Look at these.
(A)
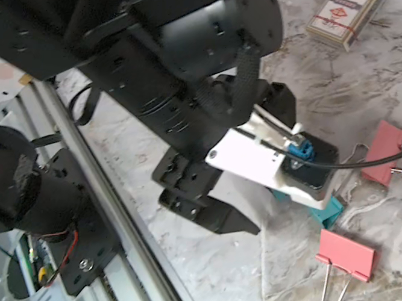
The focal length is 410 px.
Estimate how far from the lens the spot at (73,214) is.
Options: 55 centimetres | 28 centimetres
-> 55 centimetres
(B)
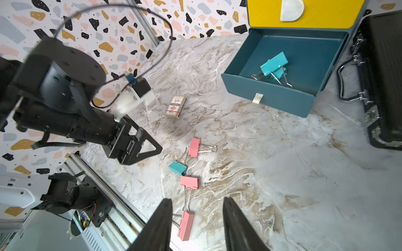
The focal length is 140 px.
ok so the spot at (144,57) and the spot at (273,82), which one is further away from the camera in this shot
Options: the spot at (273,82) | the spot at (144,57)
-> the spot at (144,57)
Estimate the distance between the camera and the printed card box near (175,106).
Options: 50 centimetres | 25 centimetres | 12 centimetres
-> 50 centimetres
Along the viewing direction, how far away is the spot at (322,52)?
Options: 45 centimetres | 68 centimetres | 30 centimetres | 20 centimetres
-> 30 centimetres
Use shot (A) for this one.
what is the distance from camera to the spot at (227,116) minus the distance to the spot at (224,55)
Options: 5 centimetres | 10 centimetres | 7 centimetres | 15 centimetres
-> 5 centimetres
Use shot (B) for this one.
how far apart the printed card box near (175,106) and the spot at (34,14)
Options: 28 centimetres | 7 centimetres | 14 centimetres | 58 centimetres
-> 58 centimetres
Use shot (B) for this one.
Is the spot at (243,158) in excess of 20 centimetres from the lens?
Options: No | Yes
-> Yes
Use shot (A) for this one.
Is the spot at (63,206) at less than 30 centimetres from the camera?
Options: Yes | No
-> No
